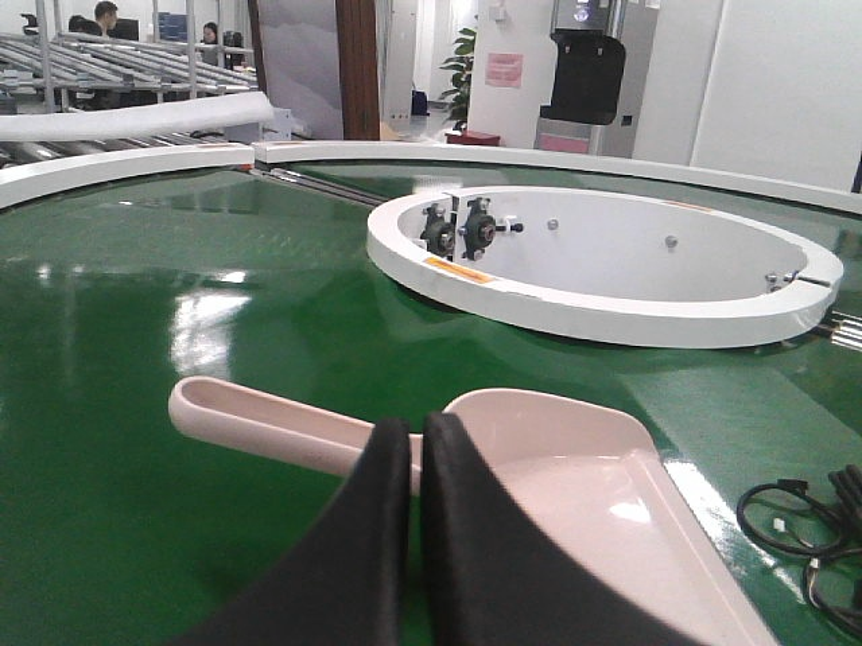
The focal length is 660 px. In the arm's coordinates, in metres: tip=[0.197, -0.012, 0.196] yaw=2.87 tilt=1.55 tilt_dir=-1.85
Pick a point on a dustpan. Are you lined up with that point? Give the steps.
Dustpan: at (565, 498)
Where the gripper would land if lowered vertically: below the picture
Offset right in the picture: about 0.104 m
Offset up in the picture: about 0.215 m
Picture right, in the arm's axes = (cos(yaw), sin(yaw)) = (cos(2.87), sin(2.87)) = (-0.963, 0.268)
Picture up, in the arm's axes = (-sin(yaw), cos(yaw)) = (-0.268, -0.963)
Move = offset right * picture right + offset up * picture up = 0.104 * (-0.963, 0.268) + 0.215 * (-0.268, -0.963) = (-0.158, -0.179) m
New position = tip + move = (0.197, -0.012) + (-0.158, -0.179) = (0.039, -0.191) m
Length of the move = sqrt((-0.158)^2 + (-0.179)^2) = 0.239 m
Lined up (within 0.02 m)? 0.239 >= 0.02, so no
